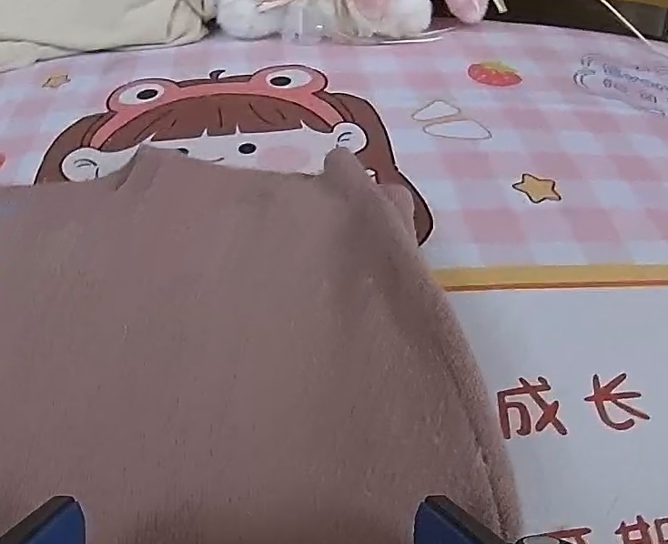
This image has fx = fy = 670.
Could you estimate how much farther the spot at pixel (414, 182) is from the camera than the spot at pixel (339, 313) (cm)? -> ~9.3 cm
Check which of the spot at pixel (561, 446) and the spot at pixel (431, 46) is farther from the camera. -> the spot at pixel (431, 46)
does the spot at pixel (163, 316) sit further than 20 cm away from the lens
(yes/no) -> yes
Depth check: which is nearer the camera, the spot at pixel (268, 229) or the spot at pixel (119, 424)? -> the spot at pixel (119, 424)
